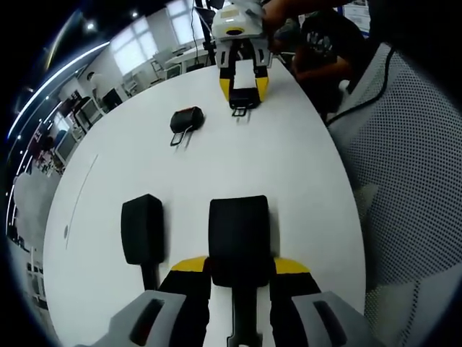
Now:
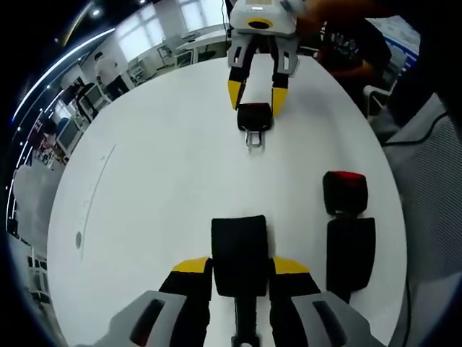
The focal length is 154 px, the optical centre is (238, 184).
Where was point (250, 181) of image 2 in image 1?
[174, 162]
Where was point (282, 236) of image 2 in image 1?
[189, 206]
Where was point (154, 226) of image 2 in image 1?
[109, 204]
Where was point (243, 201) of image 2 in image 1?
[166, 178]
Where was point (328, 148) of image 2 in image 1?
[255, 126]
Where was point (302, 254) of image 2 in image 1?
[206, 225]
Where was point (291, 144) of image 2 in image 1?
[218, 128]
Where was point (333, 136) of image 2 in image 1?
[266, 116]
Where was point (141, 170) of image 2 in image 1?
[111, 165]
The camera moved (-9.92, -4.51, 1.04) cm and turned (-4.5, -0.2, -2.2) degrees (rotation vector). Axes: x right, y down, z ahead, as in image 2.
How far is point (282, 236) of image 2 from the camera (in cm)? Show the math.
Match in image 1: (189, 206)
Lens distortion: small
Corrected for the turn = (189, 206) rotated by (4.5, 0.2, 2.2) degrees = (189, 192)
Parallax in x = 189 − 282 = -93 px
Pixels from centre = 189 − 238 = -49 px
Depth = (focal length × move right − pixels from centre × move ahead) / parallax = (154 × (-9.92) − (-49) × 1.04) / (-93) = (-1527.68 − (-50.96)) / (-93) = -1476.72 / (-93) = 15.9 cm
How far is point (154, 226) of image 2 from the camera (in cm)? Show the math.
Match in image 1: (109, 204)
Lens distortion: too large to triangulate
Estimated depth ≈ 17.5 cm
